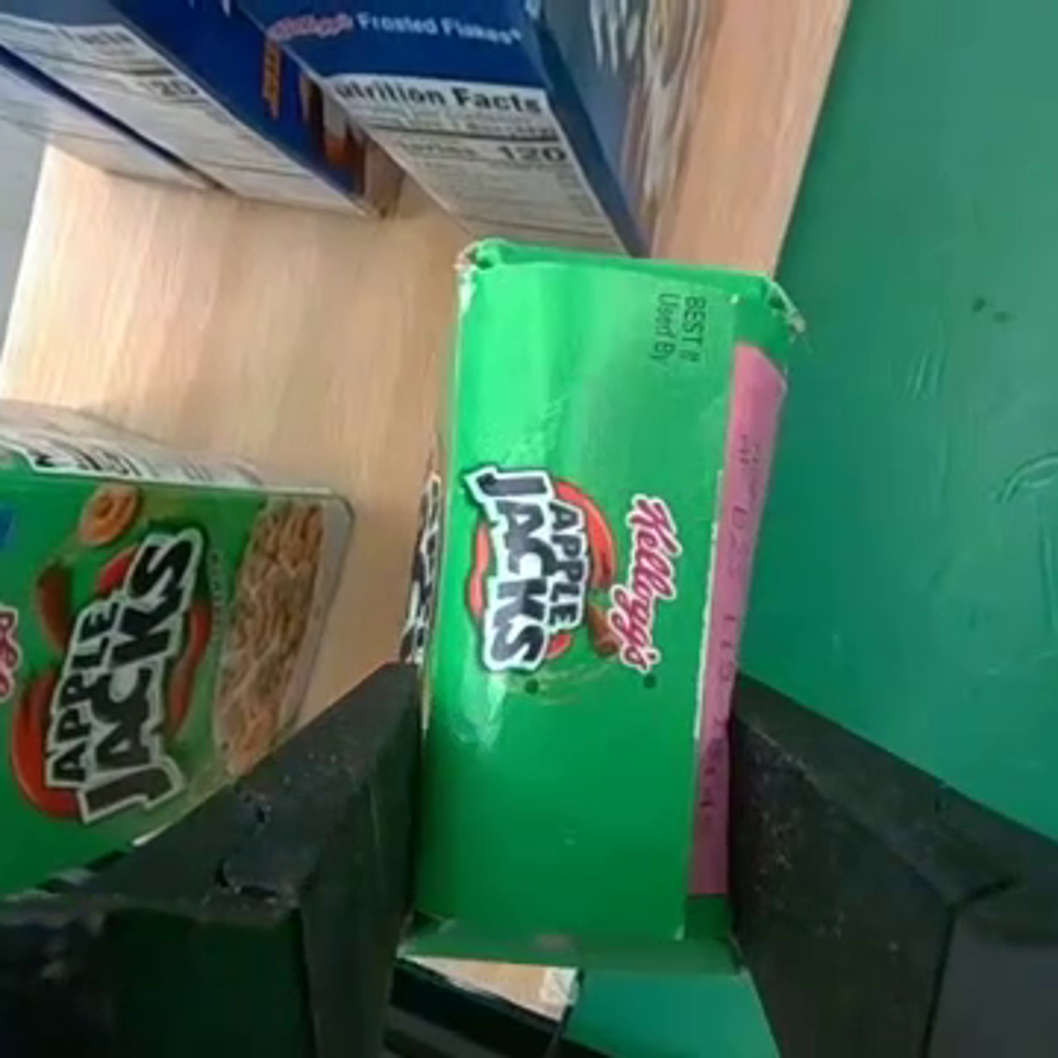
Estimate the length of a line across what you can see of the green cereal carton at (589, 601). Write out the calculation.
True span ≈ 6.5 cm
Edges: (554, 963), (622, 264)
Span in pixels = √((622 - 554)² + (963 - 264)²) = 702 px
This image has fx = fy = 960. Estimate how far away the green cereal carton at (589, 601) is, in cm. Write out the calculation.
Distance = focal length · true span / span in pixels = 960 · 6.5 / 702 = 8.9 cm
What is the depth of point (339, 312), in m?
0.235
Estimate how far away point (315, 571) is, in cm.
22.3
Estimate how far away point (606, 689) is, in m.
0.087
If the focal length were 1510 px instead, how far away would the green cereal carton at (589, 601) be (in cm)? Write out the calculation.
Distance = focal length · true span / span in pixels = 1510 · 6.5 / 702 = 14.0 cm
